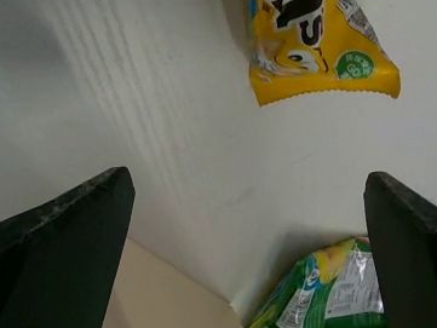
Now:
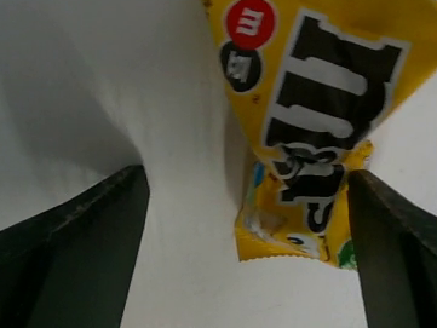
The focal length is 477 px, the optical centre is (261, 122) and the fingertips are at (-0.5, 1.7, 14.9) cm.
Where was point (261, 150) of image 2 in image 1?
out of view
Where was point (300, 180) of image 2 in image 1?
[289, 5]
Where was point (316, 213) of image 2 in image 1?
[307, 29]
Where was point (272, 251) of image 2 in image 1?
[289, 90]
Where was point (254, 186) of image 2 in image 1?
[252, 19]
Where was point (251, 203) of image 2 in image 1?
[252, 35]
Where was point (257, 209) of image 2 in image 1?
[258, 38]
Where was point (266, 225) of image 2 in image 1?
[269, 51]
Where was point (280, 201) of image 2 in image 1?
[277, 28]
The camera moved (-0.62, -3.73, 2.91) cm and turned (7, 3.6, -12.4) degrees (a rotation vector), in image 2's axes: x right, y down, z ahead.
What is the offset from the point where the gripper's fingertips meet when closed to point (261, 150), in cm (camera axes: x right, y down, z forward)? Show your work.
Same point in image 1: out of view, so can't triangulate
Estimated depth ~ 11.6 cm
Right of the camera = (x - centre x) * depth / focal length = (261 - 261) * 11.6 / 477 = 0.0 cm
Down from the camera = (y - centre y) * depth / focal length = (150 - 122) * 11.6 / 477 = 0.7 cm
Offset = (right, down, depth) - fingertips = (0.0, 0.7, 11.6) - (-0.5, 1.7, 14.9) = (0.5, -1.0, -3.3) cm
Between the fingers? no
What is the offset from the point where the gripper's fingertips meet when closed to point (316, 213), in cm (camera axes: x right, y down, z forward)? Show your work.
Same point in image 1: (307, 29)
Lens distortion: small
With the camera's turn undone = (307, 29) rotated by (-7, -3.6, 12.4) degrees = (289, 97)
Parallax in y = 97 - 213 = -116 px
Pixels from centre = 97 - 122 = -25 px
Depth = (focal length * move down - pixels from centre * move ahead) / parallax = (477 * (-3.73) - (-25) * 2.91) / (-116) = (-1779.21 - (-72.75)) / (-116) = -1706.46 / (-116) = 14.7 cm
Right of the camera = (x - centre x) * depth / focal length = (316 - 261) * 14.7 / 477 = 1.7 cm
Down from the camera = (y - centre y) * depth / focal length = (213 - 122) * 14.7 / 477 = 2.8 cm
Offset = (right, down, depth) - fingertips = (1.7, 2.8, 14.7) - (-0.5, 1.7, 14.9) = (2.2, 1.1, -0.2) cm
Between the fingers? maybe
